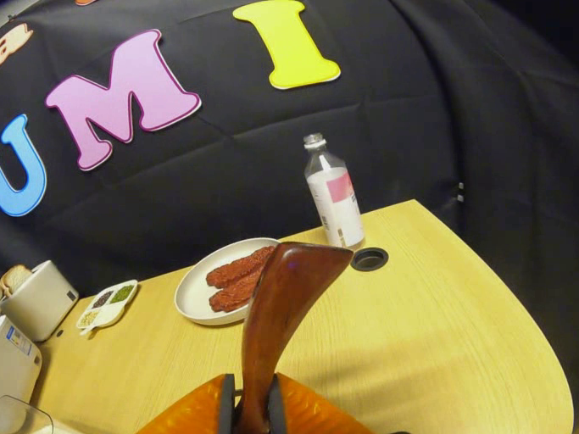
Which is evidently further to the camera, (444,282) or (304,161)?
(304,161)

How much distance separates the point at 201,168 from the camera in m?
0.555

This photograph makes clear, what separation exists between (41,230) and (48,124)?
0.371 m

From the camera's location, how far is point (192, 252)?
0.632 meters

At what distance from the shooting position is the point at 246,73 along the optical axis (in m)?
0.484

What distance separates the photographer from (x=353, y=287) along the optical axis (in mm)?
311

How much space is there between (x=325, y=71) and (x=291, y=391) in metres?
0.598

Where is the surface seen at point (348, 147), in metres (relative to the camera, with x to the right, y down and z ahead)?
(0.131, -0.173, 0.562)

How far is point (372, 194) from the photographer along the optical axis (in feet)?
1.989

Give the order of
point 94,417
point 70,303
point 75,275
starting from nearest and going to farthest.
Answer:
point 94,417, point 70,303, point 75,275

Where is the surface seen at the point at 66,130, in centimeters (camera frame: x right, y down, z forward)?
(-53.0, -28.1, 47.2)

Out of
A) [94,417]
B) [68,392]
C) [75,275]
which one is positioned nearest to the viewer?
[94,417]

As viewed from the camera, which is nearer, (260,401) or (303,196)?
(260,401)

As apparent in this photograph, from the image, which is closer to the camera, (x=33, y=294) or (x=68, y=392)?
(x=68, y=392)

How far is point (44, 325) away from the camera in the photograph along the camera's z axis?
42.0 cm

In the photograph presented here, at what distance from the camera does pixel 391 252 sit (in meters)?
0.349

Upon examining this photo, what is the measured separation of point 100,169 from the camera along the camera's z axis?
526mm

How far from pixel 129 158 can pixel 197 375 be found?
52.7cm

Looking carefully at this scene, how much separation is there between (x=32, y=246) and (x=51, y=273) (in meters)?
0.202

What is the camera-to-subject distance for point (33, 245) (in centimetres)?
57.6

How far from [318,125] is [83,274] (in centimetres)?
80.6

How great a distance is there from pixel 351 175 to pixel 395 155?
0.121 m

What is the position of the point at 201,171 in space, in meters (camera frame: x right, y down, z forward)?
(-0.185, -0.115, 0.558)
